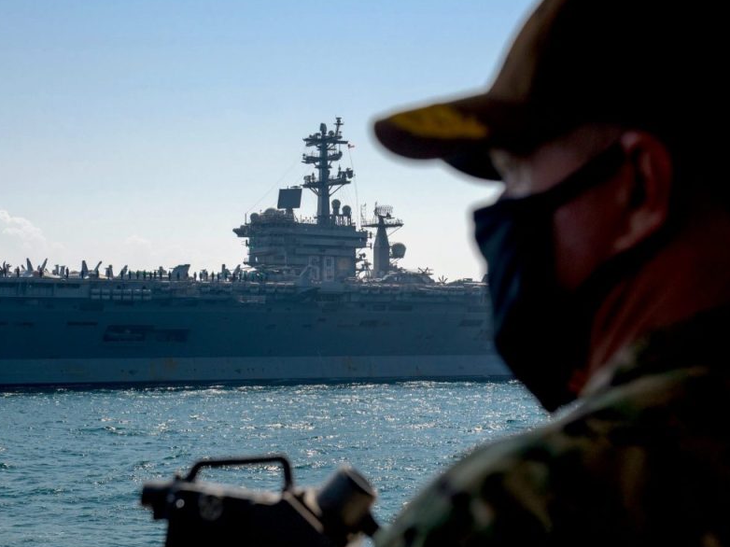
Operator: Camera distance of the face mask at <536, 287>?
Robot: 88.9 cm
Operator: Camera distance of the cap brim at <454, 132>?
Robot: 88.1 cm
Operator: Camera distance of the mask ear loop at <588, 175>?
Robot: 85.1 cm
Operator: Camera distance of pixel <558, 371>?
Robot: 94.7 cm
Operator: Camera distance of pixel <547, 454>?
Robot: 74.3 cm
